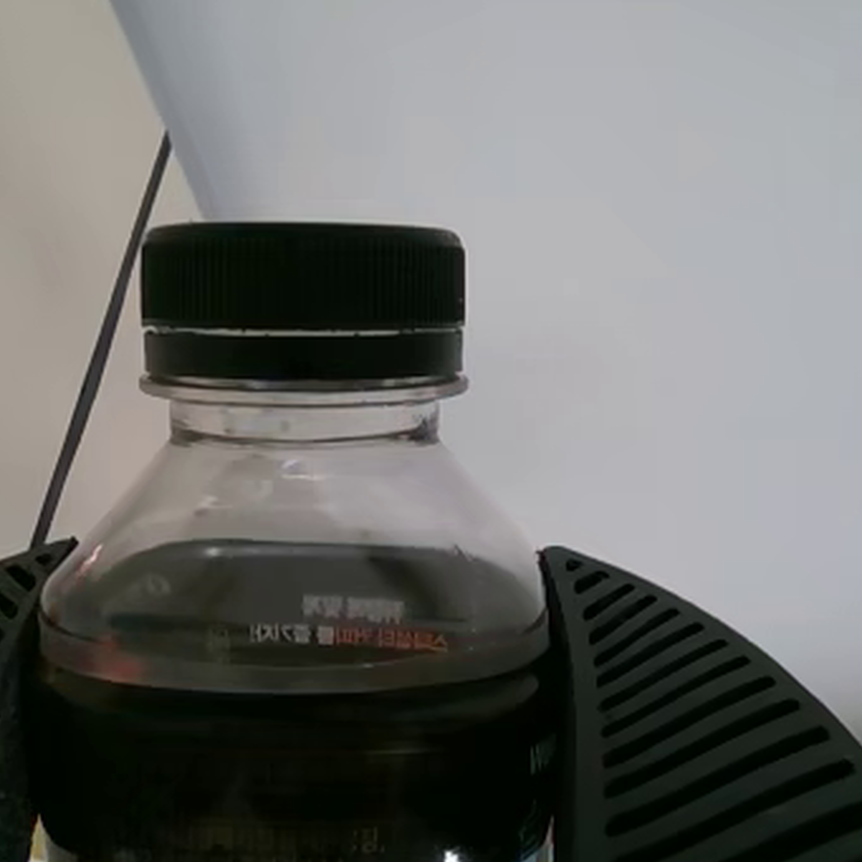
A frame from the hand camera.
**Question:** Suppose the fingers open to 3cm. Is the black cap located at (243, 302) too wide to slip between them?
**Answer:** No.

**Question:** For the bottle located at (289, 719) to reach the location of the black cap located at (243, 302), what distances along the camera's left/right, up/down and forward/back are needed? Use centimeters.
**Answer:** 0.5cm left, 4.2cm up, 0.7cm forward.

